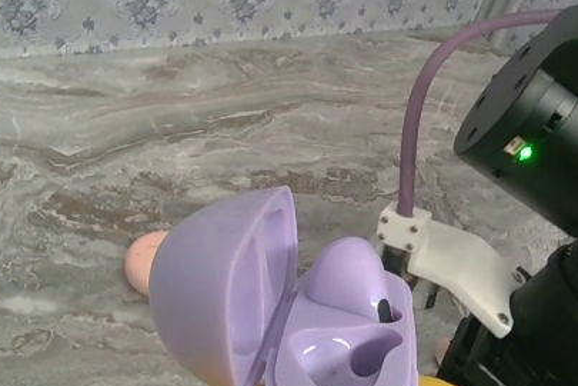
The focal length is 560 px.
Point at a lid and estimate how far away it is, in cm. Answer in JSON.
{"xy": [224, 266], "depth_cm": 7.0}
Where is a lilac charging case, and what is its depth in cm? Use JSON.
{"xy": [237, 316], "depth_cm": 7.1}
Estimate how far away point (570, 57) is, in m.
0.185
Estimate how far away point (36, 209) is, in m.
0.392
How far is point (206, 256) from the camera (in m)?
0.071
